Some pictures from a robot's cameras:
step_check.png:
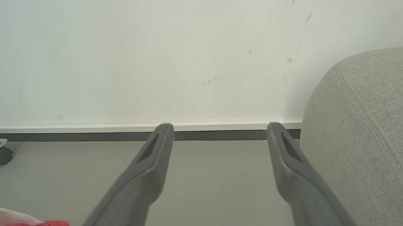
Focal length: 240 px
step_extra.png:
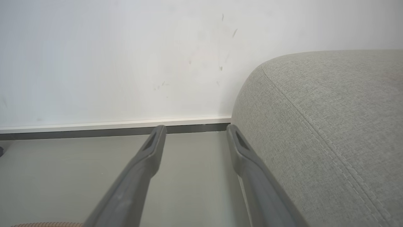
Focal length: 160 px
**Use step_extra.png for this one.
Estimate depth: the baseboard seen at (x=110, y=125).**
56.9 cm

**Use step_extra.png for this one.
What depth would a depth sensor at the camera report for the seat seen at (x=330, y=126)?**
14.8 cm

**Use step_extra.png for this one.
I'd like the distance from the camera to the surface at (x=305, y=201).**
14.3 cm

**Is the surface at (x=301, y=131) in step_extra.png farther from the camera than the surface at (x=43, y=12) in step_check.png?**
nope

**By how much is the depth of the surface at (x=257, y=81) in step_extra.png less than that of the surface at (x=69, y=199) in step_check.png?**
37.6 cm

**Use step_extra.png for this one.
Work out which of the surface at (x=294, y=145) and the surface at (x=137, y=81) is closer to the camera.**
the surface at (x=294, y=145)

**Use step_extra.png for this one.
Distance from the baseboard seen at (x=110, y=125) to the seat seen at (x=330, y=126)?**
63.0 cm

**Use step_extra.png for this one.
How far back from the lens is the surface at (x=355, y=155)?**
12.2 cm

